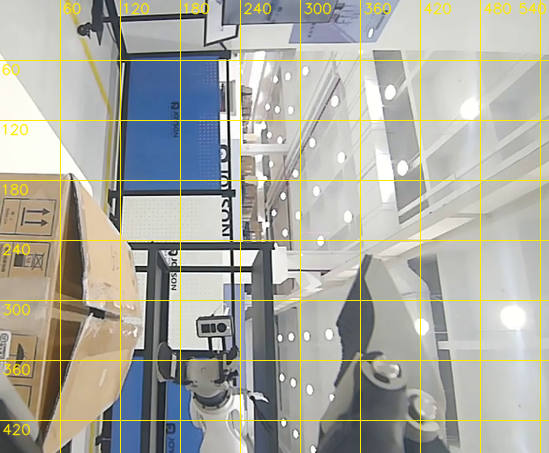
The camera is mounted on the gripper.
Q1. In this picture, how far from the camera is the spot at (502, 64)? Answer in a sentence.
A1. The spot at (502, 64) is at a depth of 5.33 m.

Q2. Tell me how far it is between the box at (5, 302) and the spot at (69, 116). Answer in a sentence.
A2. A string stretched from the box at (5, 302) to the spot at (69, 116) would measure 2.50 m.

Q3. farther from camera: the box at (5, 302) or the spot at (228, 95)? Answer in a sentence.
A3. Comparing how far the box at (5, 302) and the spot at (228, 95) are from the camera, the farther is the spot at (228, 95).

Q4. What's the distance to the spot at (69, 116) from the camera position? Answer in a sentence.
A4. The estimated depth of the spot at (69, 116) from the camera is 2.33 m.

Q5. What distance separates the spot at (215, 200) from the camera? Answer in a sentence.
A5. The spot at (215, 200) lies at roughly 3.53 m from the camera.

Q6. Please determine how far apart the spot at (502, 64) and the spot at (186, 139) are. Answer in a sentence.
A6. The distance separating the spot at (502, 64) and the spot at (186, 139) is roughly 4.06 m.

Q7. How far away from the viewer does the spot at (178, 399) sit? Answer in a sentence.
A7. Seen from the camera, the spot at (178, 399) lies at a depth of 3.00 m.

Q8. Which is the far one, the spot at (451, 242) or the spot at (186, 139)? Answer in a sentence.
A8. Looking at the spot at (451, 242) and the spot at (186, 139), the one further back is the spot at (451, 242).

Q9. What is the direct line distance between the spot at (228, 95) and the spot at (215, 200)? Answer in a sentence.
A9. The spot at (228, 95) and the spot at (215, 200) are 1.13 m apart.

